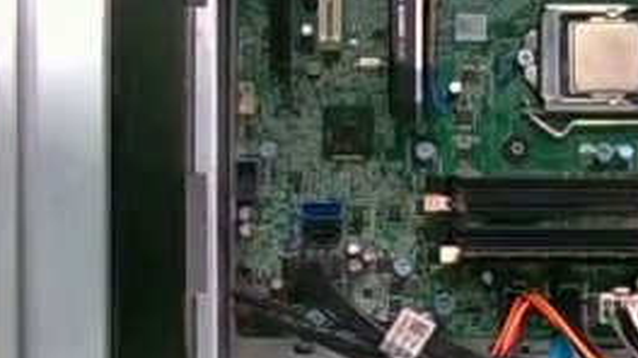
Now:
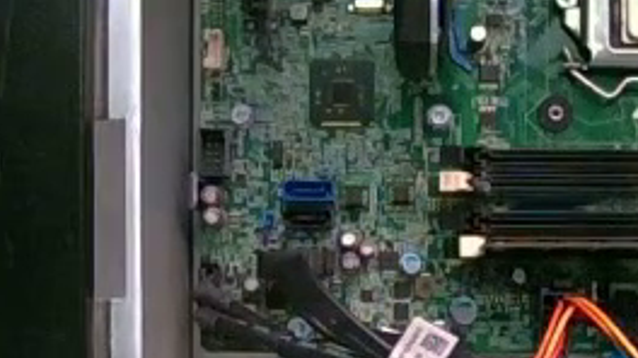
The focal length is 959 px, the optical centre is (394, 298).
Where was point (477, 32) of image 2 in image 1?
[454, 86]
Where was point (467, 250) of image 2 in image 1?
[446, 257]
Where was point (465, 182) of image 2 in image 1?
[444, 204]
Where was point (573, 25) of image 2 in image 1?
[531, 79]
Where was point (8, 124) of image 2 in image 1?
[131, 178]
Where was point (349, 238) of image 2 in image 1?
[353, 247]
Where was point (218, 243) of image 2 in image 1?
[250, 251]
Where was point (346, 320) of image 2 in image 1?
[352, 311]
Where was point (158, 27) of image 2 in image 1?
hidden
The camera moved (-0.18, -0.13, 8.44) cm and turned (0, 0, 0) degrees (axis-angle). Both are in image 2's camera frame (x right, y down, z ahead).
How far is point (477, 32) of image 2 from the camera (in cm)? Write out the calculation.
In image 1: (454, 86)
Lens distortion: small
With the camera's turn undone = (454, 86) rotated by (0, 0, 0) degrees = (454, 86)
Parallax in y = 86 - 32 = 54 px
Pixels from centre = 86 - 298 = -212 px
Depth = (focal length * move down - pixels from centre * move ahead) / parallax = (959 * (-0.13) - (-212) * 8.44) / 54 = (-124.67 - (-1789.28)) / 54 = 1664.61 / 54 = 30.8 cm
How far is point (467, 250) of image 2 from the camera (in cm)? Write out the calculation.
In image 1: (446, 257)
Lens distortion: small
With the camera's turn undone = (446, 257) rotated by (0, 0, 0) degrees = (446, 257)
Parallax in x = 446 - 467 = -21 px
Pixels from centre = 446 - 394 = 52 px
Depth = (focal length * move right - pixels from centre * move ahead) / parallax = (959 * (-0.18) - 52 * 8.44) / (-21) = (-172.62 - 438.88) / (-21) = -611.5 / (-21) = 29.1 cm
